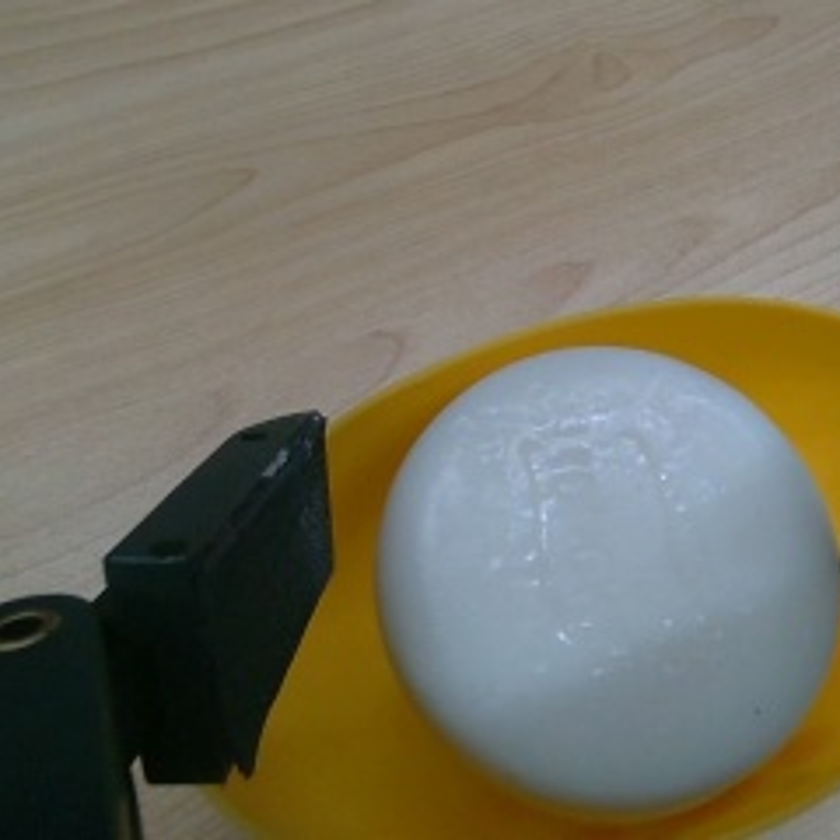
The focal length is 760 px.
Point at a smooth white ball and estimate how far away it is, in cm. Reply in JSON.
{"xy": [610, 558], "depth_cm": 9.8}
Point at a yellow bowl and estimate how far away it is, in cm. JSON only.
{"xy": [362, 775], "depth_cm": 10.6}
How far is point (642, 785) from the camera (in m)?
0.090
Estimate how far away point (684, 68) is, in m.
0.222
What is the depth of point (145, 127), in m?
0.205
